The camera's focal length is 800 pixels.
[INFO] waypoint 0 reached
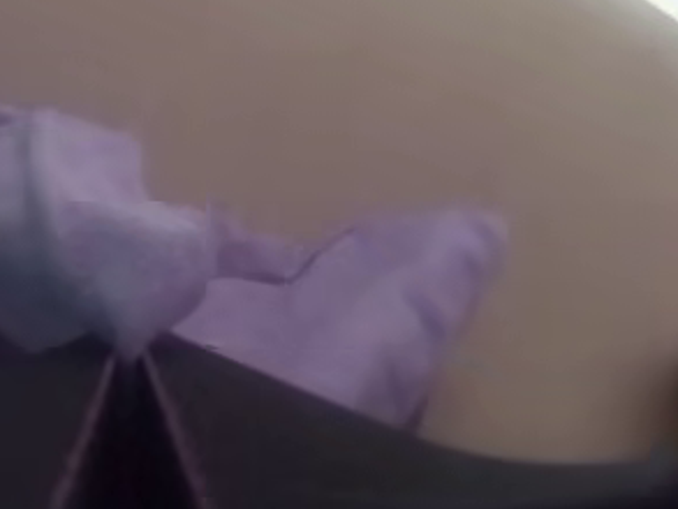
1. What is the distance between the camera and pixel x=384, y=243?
0.259 m
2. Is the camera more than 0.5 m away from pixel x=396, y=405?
no
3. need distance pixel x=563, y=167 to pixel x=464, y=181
0.045 m
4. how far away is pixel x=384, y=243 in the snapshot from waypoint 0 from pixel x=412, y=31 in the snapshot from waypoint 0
0.098 m
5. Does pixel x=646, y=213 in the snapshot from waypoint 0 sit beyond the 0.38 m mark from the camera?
no
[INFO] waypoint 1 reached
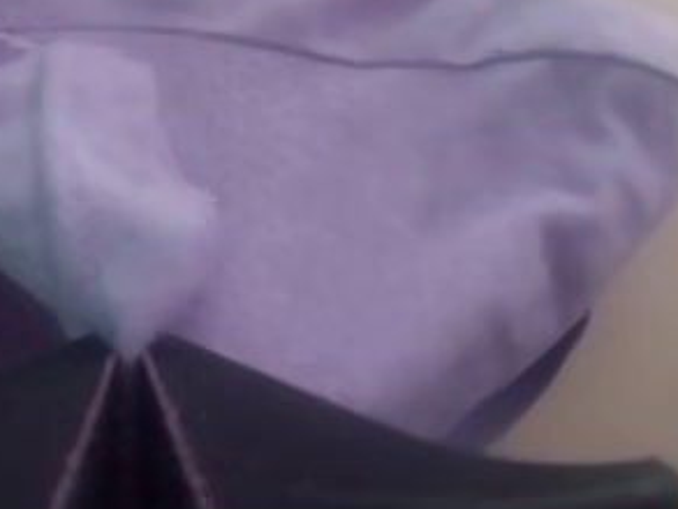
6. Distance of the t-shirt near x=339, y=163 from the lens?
0.185 m
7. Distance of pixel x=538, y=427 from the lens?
0.198 m
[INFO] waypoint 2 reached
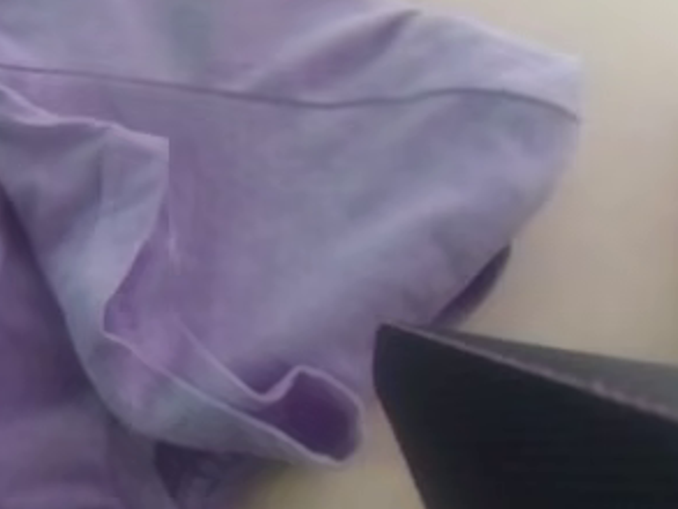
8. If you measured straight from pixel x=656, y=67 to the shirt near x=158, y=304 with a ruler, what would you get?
0.247 m
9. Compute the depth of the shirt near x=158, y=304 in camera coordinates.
0.254 m
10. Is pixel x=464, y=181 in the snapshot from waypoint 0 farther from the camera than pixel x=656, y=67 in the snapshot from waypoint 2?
no
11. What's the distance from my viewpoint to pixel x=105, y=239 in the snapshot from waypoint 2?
0.247 m
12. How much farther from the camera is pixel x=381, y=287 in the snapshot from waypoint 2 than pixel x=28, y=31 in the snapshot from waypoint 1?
0.085 m
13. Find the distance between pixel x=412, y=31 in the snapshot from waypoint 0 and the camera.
0.307 m
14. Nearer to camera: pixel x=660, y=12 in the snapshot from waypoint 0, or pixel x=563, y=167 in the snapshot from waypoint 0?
pixel x=563, y=167 in the snapshot from waypoint 0
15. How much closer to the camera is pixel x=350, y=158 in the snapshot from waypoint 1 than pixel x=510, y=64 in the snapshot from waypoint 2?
0.095 m
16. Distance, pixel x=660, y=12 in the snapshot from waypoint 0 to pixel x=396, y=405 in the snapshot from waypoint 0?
0.235 m
